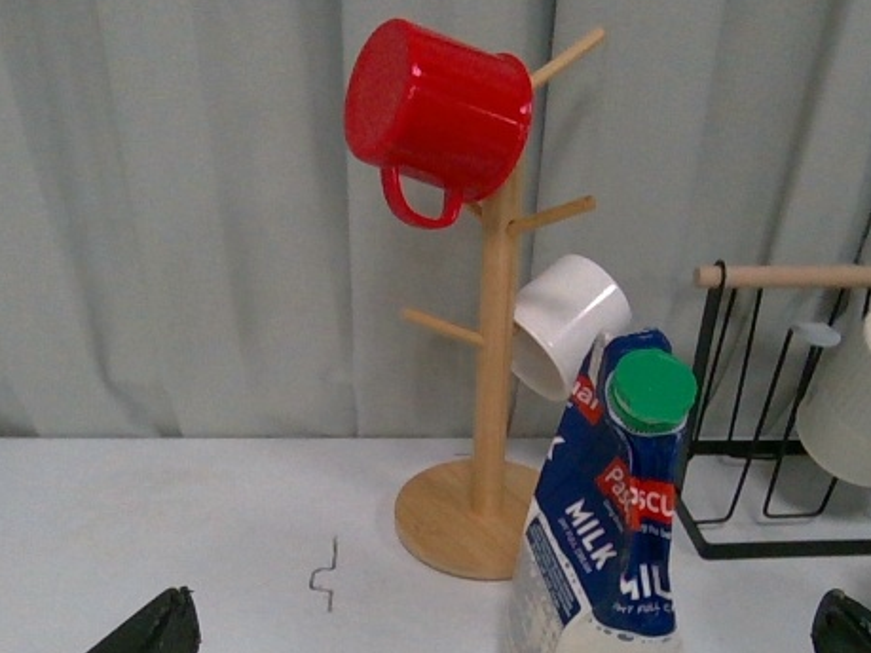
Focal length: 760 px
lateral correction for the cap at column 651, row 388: right
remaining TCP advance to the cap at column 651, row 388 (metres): 0.168
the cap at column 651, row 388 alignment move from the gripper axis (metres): 0.075 to the right; 0.052 down
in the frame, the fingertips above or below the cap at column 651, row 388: below
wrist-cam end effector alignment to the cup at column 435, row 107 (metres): 0.002 to the left; 0.027 up
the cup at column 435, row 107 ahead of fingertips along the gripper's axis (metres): 0.295
